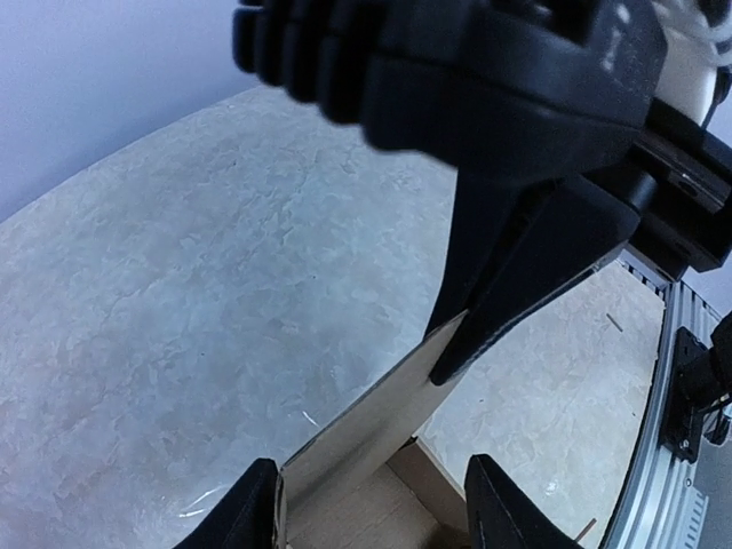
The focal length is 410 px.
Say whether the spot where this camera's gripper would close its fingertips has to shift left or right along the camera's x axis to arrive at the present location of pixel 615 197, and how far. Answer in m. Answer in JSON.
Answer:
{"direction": "right", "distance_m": 0.054}

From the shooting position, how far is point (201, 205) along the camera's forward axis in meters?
0.415

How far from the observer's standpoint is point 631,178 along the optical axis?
0.075 m

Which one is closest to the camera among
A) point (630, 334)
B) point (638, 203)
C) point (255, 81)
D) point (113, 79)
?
point (638, 203)

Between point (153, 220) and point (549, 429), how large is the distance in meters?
0.455

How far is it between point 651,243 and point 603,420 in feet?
1.114

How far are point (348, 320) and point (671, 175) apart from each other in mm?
315

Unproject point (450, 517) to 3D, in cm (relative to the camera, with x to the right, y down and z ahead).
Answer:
(6.1, 17.9, 25.8)

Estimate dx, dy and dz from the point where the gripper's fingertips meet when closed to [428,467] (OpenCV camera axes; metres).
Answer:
(0.039, 0.076, 0.151)

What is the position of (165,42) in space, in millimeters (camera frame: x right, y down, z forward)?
(-259, -298, 414)

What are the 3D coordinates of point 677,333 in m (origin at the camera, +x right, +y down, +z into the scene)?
(0.440, 0.083, 0.452)

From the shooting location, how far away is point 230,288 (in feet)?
1.189

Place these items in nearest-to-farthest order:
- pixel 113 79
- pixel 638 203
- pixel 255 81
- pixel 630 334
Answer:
pixel 638 203, pixel 113 79, pixel 630 334, pixel 255 81

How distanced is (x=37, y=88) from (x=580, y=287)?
2.254 feet

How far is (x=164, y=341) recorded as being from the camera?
12.48 inches

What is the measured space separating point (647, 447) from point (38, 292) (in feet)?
2.169

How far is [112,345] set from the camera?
30.1 centimetres

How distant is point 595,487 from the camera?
1.016 feet

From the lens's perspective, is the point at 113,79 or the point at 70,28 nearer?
the point at 70,28

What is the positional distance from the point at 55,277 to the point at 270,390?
0.252 metres

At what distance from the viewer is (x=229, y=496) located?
0.073 m

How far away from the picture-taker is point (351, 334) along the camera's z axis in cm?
36.2

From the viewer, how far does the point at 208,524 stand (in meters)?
0.063

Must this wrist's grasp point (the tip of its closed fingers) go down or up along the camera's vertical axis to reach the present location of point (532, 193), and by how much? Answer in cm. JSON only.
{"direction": "up", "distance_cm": 7.1}

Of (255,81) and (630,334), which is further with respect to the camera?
(255,81)

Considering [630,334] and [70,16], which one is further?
[630,334]

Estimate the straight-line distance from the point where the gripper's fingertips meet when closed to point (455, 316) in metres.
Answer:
0.048
